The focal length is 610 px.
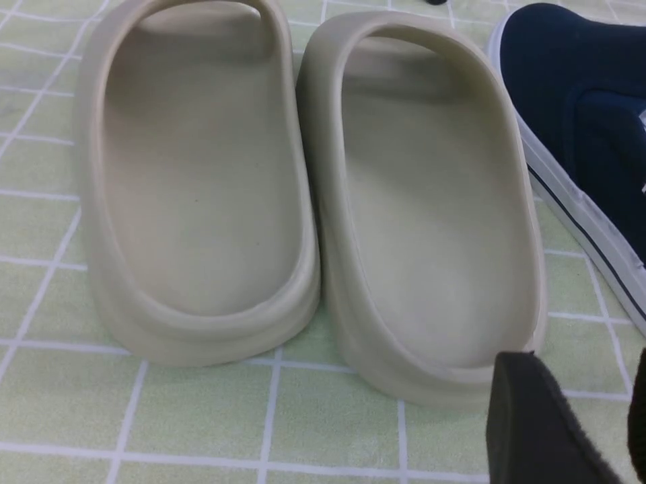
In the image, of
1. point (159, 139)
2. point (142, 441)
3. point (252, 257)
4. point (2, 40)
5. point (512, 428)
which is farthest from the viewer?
point (2, 40)

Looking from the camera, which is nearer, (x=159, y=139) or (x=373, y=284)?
(x=373, y=284)

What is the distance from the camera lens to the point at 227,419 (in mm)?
211

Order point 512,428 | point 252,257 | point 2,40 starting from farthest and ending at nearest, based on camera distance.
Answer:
1. point 2,40
2. point 252,257
3. point 512,428

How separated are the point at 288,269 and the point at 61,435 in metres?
0.093

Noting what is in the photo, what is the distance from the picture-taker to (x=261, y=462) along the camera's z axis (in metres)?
0.202

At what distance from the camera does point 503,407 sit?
100 millimetres

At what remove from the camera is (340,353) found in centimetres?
23.3

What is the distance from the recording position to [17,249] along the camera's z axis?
0.253 meters

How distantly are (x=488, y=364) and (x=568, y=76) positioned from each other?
0.164 meters

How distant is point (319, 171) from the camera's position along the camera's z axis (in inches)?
10.18

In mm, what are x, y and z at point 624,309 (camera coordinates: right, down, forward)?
(137, 31, 270)

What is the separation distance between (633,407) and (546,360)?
140 millimetres

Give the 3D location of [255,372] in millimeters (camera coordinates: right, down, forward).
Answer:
(-25, 48, 225)

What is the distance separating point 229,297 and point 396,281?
66 millimetres

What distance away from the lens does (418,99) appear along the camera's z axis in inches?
12.77

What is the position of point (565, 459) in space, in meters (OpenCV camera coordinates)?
(0.033, 0.030, 0.082)

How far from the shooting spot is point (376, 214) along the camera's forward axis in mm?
266

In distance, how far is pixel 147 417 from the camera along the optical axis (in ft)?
0.686

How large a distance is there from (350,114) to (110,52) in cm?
11.7

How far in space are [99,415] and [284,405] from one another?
0.203 ft

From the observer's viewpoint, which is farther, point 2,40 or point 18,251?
point 2,40

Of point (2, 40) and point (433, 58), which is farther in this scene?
point (2, 40)
